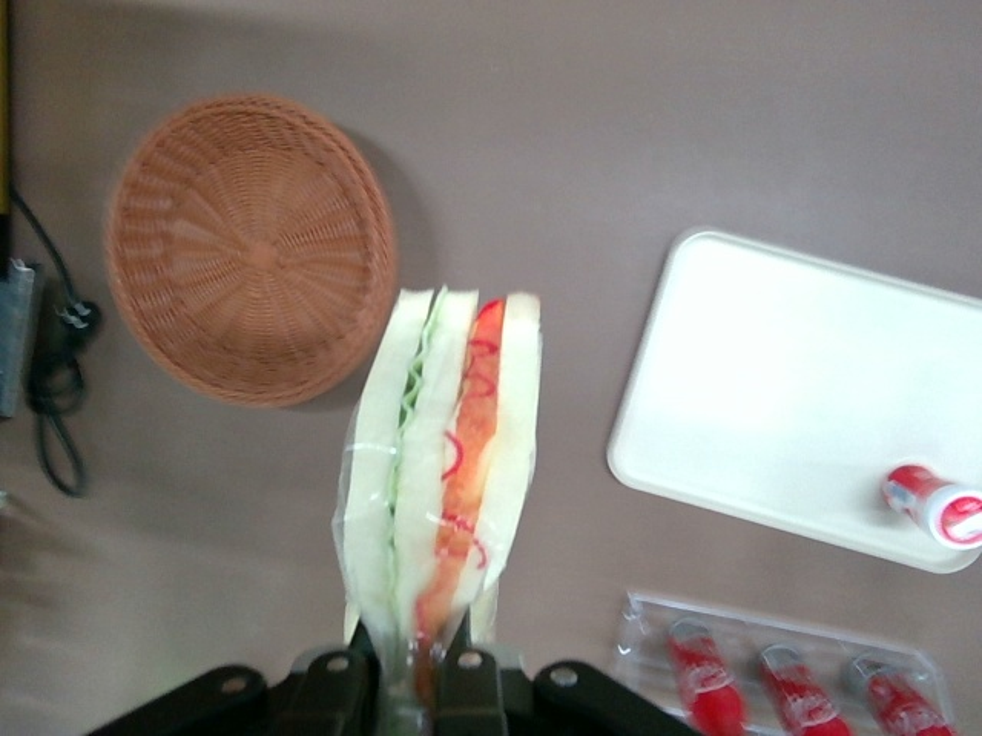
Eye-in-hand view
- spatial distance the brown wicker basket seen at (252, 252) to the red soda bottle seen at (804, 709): 0.692 metres
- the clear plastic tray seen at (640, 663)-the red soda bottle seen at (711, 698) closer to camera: the red soda bottle
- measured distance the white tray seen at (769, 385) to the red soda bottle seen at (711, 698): 0.296 metres
